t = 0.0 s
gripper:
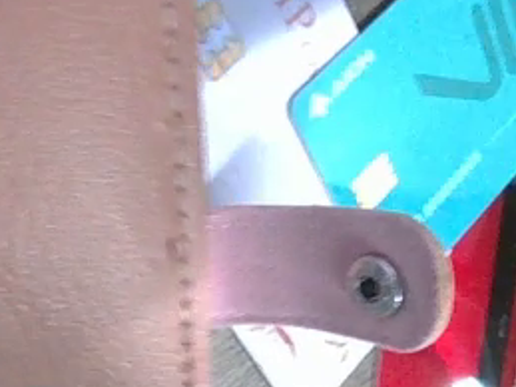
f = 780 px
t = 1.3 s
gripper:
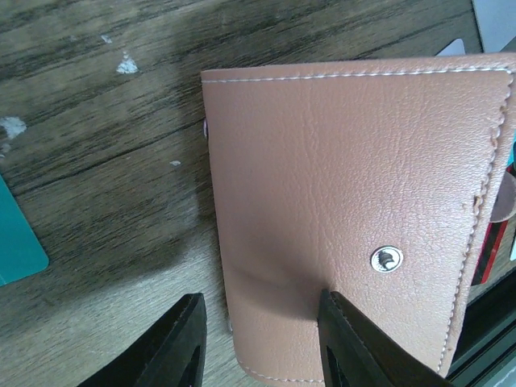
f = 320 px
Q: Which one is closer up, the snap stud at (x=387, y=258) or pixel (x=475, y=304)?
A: snap stud at (x=387, y=258)
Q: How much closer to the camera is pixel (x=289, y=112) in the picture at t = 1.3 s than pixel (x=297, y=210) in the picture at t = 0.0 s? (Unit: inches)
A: 2
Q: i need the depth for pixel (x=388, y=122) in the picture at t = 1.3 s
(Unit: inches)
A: 3
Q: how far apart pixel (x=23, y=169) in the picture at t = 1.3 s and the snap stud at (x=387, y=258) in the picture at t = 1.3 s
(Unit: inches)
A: 4
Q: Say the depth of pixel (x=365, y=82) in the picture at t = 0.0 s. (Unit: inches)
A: 6
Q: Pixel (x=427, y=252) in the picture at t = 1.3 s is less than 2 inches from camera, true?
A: no
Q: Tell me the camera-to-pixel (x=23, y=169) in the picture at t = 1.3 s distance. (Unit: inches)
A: 3
